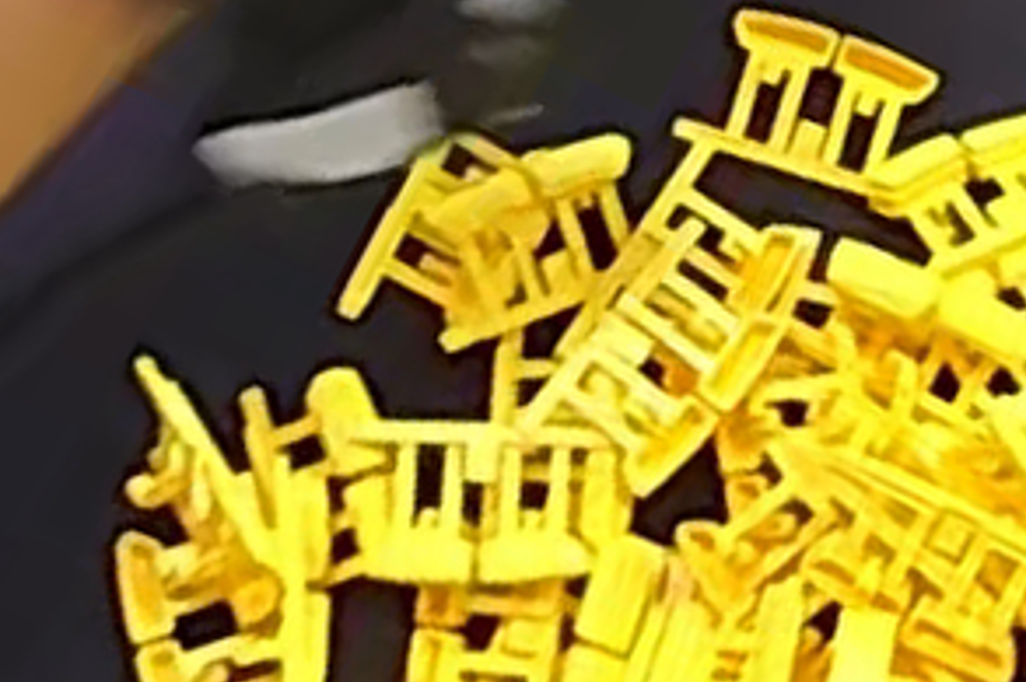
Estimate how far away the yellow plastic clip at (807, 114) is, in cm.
38.4
